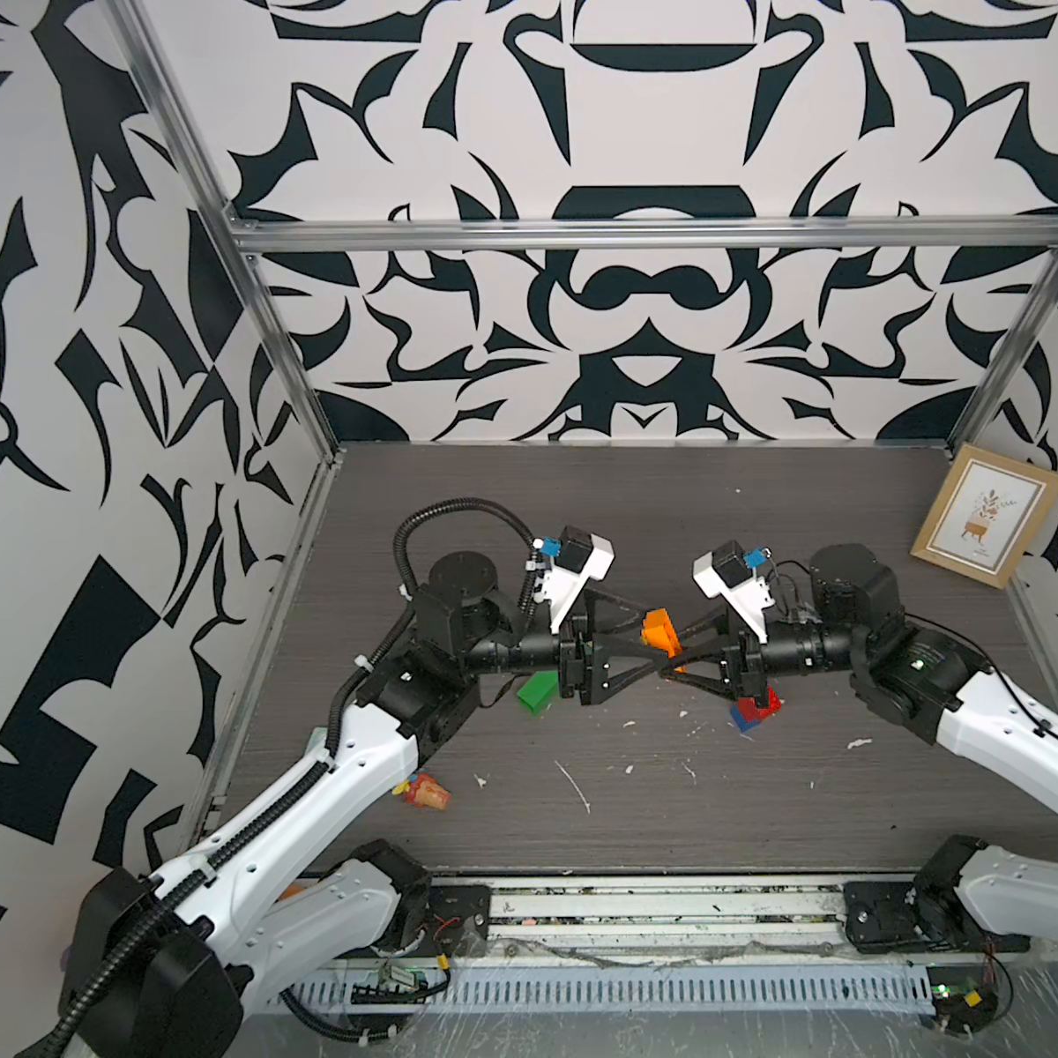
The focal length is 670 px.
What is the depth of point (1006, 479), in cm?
99.4
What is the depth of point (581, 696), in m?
0.603
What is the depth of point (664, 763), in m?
0.874
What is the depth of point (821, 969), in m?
0.729
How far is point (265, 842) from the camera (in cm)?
44.5
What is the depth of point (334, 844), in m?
0.496
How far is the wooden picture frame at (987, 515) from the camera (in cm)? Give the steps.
Endpoints: (965, 572), (1009, 458)
Actual size ≈ 18.7 cm
Apparent size = √((1009 − 965)² + (572 − 458)²) = 122 px
Distance = focal length × actual size ÷ apparent size = 670 × 18.7 ÷ 122 = 102.7 cm
